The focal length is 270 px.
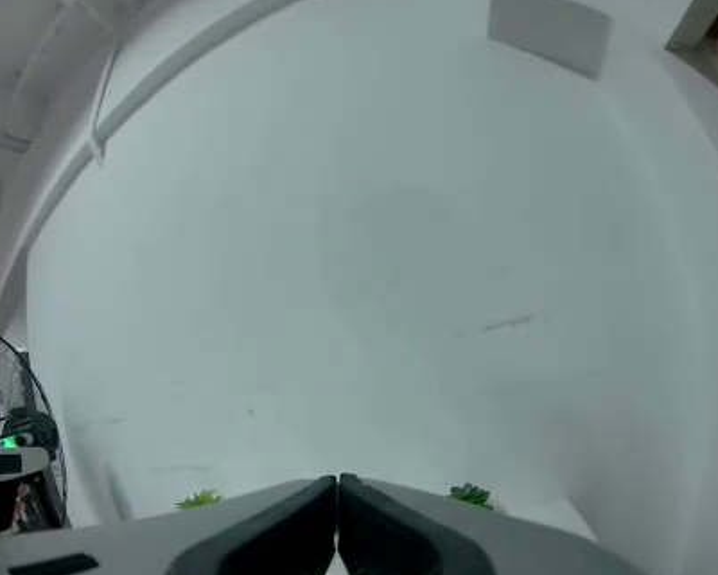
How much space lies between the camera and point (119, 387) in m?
0.564

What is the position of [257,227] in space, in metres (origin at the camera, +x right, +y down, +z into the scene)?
(-0.192, -0.119, 0.506)

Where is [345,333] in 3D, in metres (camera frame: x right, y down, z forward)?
(-0.021, 0.072, 0.426)

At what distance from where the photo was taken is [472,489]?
0.316m

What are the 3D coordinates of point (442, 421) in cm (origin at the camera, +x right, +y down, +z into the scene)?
(12.8, 19.5, 36.4)

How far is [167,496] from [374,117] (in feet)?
3.245

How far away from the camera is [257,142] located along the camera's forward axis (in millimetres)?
545

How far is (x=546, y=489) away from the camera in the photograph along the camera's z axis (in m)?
0.301

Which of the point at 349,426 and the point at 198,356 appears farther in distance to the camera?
the point at 198,356

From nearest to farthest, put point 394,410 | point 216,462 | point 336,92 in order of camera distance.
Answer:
point 394,410 < point 216,462 < point 336,92

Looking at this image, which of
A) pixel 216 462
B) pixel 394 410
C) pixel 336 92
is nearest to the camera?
pixel 394 410

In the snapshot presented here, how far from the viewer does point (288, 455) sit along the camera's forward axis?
0.412 meters

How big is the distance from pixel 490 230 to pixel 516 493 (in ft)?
1.332

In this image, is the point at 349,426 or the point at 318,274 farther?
the point at 318,274

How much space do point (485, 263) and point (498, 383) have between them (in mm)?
178

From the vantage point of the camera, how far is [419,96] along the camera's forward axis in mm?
472

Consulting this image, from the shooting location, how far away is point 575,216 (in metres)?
0.371

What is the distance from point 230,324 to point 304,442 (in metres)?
0.264

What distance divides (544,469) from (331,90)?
2.568ft

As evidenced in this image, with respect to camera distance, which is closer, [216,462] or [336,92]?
[216,462]

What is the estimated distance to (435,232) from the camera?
420 millimetres

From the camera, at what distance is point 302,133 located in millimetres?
518

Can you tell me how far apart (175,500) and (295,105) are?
975 mm
